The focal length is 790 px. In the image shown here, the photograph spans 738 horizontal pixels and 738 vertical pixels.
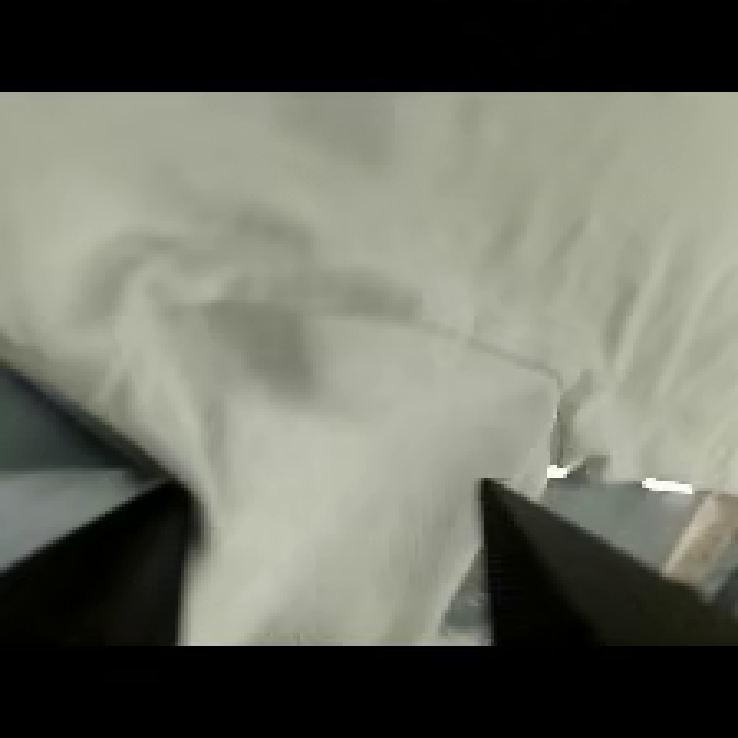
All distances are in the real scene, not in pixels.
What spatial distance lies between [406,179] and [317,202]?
2.0cm

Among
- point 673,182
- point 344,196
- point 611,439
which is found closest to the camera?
point 344,196

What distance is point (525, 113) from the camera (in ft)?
0.540

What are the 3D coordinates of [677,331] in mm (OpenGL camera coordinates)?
(113, 17, -270)

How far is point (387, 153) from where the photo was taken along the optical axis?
152 millimetres

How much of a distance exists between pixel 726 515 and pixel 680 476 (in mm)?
110

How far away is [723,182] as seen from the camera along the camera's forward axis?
0.743 feet

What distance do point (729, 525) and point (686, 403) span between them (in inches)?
7.76

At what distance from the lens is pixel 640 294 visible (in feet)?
0.790

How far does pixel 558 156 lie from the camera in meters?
0.180

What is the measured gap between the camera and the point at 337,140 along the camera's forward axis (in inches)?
5.65

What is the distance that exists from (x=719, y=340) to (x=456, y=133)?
0.602 ft

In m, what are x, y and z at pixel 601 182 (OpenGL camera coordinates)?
(0.063, 0.049, -0.195)

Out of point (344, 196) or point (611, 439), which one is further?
point (611, 439)

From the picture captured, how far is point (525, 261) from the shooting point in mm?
199

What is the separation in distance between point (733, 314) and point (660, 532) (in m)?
0.159

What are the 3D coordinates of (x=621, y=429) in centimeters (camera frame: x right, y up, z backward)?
(10.4, -1.8, -29.7)

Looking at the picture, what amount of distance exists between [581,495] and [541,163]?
174 mm

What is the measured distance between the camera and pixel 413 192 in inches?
6.37

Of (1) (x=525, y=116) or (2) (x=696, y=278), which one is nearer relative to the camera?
(1) (x=525, y=116)

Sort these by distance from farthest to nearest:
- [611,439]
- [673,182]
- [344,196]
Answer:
[611,439] → [673,182] → [344,196]

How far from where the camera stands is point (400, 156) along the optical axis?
15.4cm

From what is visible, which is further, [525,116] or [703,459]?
[703,459]
